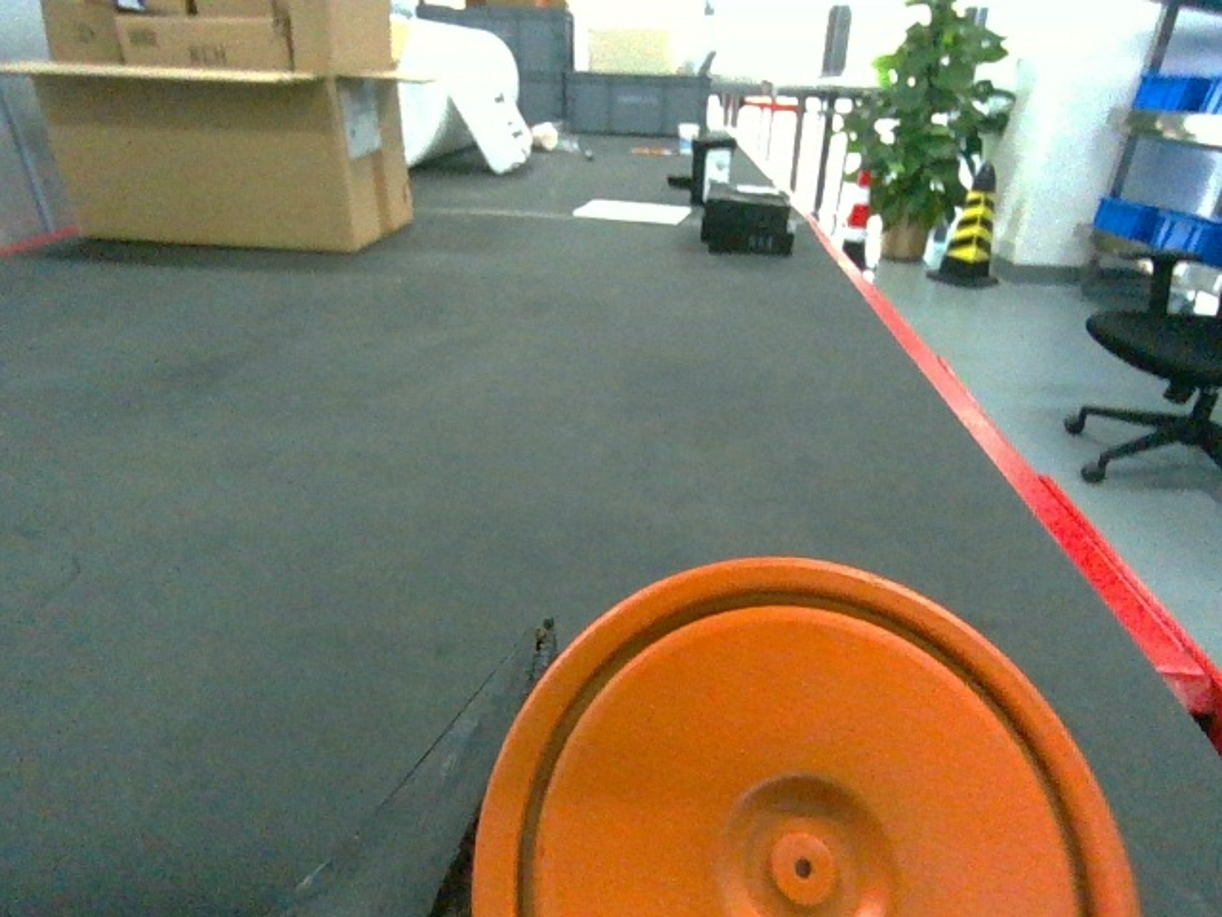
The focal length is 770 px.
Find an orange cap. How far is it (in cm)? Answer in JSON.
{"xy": [802, 767], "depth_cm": 6.5}
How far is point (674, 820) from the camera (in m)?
0.065
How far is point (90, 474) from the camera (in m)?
0.584
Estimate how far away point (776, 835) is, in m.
0.065
